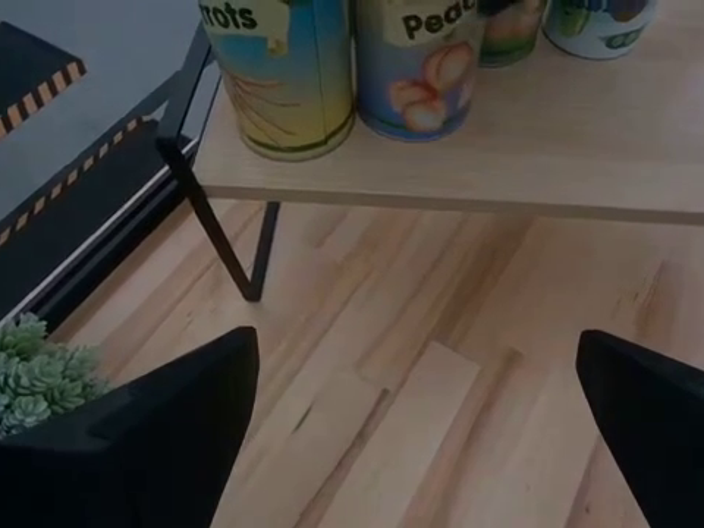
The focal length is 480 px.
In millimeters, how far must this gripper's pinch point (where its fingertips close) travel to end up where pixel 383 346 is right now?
256

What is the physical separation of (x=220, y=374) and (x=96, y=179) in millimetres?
1672

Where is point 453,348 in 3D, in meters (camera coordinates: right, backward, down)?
(0.078, -0.357, 0.064)

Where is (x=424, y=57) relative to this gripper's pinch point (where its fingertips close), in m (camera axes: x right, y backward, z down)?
(0.016, -0.108, -0.115)

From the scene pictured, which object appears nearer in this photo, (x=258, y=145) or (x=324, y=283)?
(x=258, y=145)

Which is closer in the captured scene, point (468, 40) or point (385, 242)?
point (468, 40)

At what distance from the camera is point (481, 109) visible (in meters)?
0.27

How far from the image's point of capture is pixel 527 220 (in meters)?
0.41

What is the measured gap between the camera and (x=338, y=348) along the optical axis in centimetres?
36.2

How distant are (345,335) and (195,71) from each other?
0.682ft

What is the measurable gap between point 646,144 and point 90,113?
6.015 ft

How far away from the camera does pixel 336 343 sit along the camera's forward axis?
1.194 feet

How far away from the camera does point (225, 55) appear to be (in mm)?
212

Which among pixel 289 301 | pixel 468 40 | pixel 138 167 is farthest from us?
pixel 138 167

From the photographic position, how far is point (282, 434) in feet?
1.09

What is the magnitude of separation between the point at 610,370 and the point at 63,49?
225.4 centimetres

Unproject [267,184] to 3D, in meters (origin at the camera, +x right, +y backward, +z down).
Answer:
(-0.044, -0.255, -0.042)

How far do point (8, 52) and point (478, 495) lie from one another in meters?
2.26

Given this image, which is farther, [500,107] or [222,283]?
[222,283]

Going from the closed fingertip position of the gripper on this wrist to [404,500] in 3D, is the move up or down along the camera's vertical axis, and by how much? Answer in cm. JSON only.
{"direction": "down", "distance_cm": 13.6}

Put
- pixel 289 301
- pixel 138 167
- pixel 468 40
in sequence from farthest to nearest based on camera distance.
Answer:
pixel 138 167, pixel 289 301, pixel 468 40

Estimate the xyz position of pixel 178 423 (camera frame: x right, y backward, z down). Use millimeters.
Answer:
(-25, -70, 23)

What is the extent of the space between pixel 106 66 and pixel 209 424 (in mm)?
2073

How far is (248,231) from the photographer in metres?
0.42

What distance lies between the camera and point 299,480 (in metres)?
0.32

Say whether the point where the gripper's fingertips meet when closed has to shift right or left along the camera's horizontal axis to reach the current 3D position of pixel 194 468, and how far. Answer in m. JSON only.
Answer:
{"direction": "left", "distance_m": 0.043}

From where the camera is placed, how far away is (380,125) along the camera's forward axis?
26.2 centimetres
